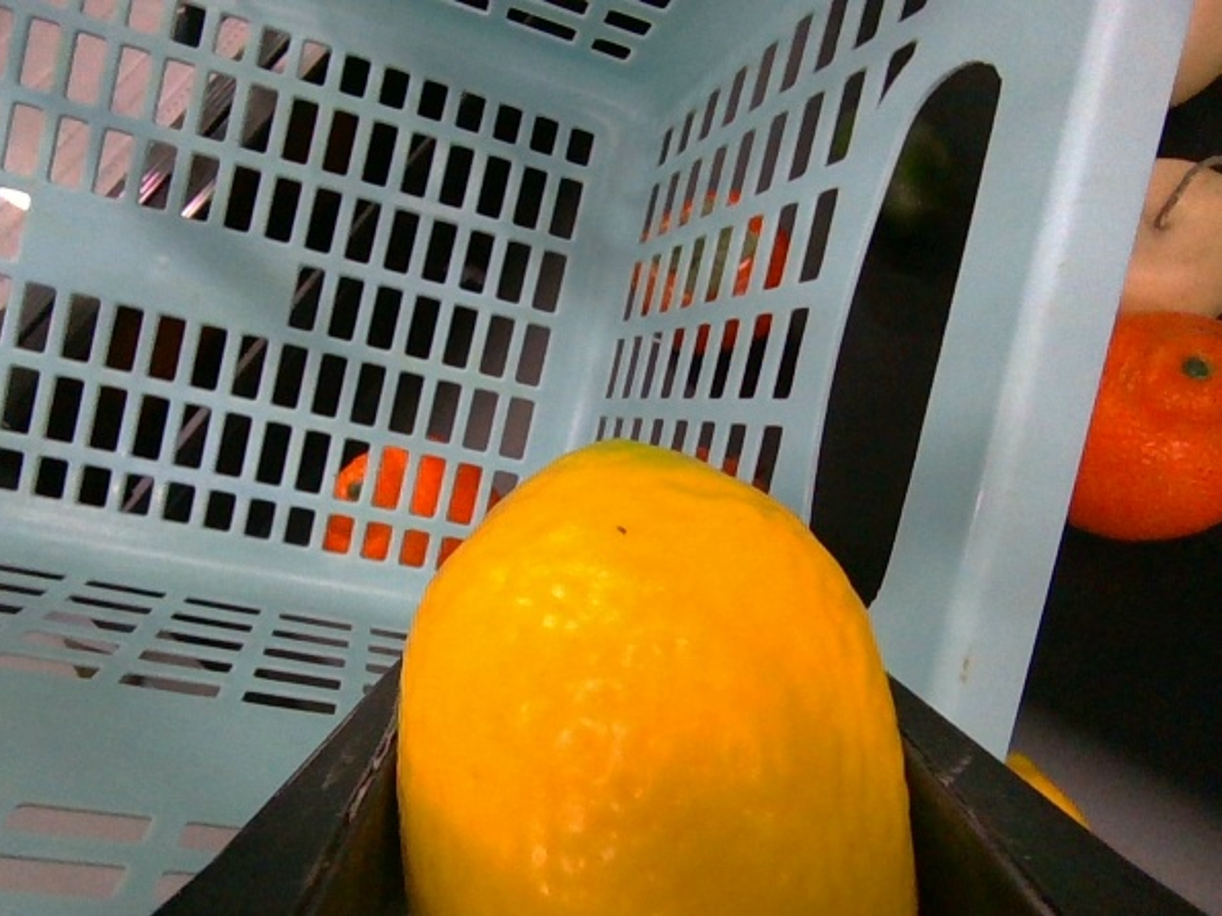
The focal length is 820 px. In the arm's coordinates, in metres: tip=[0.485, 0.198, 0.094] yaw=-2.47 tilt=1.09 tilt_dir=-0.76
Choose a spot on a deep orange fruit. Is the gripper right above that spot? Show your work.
Deep orange fruit: pixel (352, 477)
Where the gripper would land: (629, 685)
Error right in the image: about -0.120 m
Error up in the image: about 0.129 m
Image right, in the arm's axes = (cos(yaw), sin(yaw)) = (cos(-2.47), sin(-2.47)) = (-0.783, -0.622)
Image up, in the arm's axes = (-sin(yaw), cos(yaw)) = (0.622, -0.783)
Move = error right * image right + error up * image up = -0.120 * (-0.783, -0.622) + 0.129 * (0.622, -0.783) = (0.174, -0.026) m
Goal = tip + move = (0.485, 0.198) + (0.174, -0.026) = (0.659, 0.172) m
Distance to move = sqrt(0.174^2 + (-0.026)^2) = 0.176 m
Lined up (within 0.02 m)? 0.176 >= 0.02, so no
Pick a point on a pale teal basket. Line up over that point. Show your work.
Pale teal basket: pixel (239, 245)
Where the gripper would land: (629, 685)
Error right in the image: about -0.142 m
Error up in the image: about 0.188 m
Image right, in the arm's axes = (cos(yaw), sin(yaw)) = (cos(-2.47), sin(-2.47)) = (-0.783, -0.622)
Image up, in the arm's axes = (-sin(yaw), cos(yaw)) = (0.622, -0.783)
Move = error right * image right + error up * image up = -0.142 * (-0.783, -0.622) + 0.188 * (0.622, -0.783) = (0.228, -0.059) m
Goal = tip + move = (0.485, 0.198) + (0.228, -0.059) = (0.713, 0.139) m
Distance to move = sqrt(0.228^2 + (-0.059)^2) = 0.236 m
Lined up before moving (within 0.02 m)? 0.236 >= 0.02, so no
